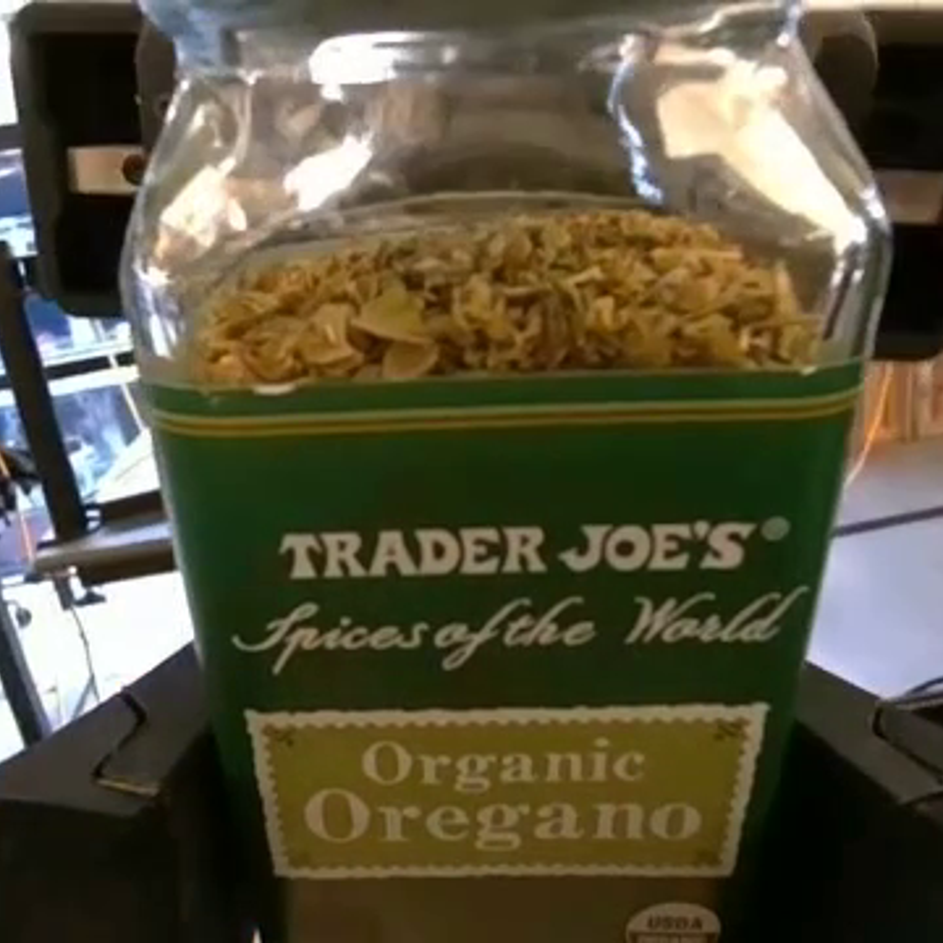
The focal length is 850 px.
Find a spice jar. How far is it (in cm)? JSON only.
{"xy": [506, 244], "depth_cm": 5.1}
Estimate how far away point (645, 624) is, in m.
0.057
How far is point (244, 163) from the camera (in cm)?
5.3
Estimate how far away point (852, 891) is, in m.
0.062
